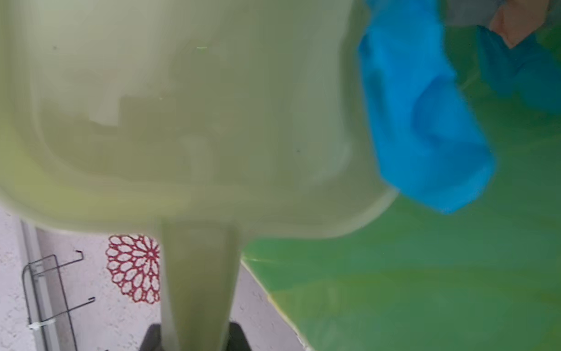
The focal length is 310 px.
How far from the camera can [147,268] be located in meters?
0.538

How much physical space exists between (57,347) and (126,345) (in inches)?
4.22

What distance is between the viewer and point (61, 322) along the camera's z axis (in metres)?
0.398

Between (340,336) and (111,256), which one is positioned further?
(111,256)

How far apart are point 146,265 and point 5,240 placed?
0.814 feet

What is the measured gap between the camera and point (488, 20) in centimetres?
22.3

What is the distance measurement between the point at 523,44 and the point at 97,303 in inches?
22.32

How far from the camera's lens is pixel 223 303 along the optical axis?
7.7cm

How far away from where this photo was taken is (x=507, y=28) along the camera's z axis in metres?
0.210

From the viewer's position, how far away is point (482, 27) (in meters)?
0.233

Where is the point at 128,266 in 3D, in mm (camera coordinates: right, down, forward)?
(-279, 159, 519)

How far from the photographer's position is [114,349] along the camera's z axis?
1.454ft

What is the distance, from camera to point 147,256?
21.60 inches

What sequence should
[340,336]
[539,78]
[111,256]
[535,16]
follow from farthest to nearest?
1. [111,256]
2. [539,78]
3. [535,16]
4. [340,336]

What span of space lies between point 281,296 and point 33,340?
0.476 metres

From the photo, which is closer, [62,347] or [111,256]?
[62,347]

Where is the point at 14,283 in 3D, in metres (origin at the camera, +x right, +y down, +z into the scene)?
(-0.423, 0.166, 0.405)

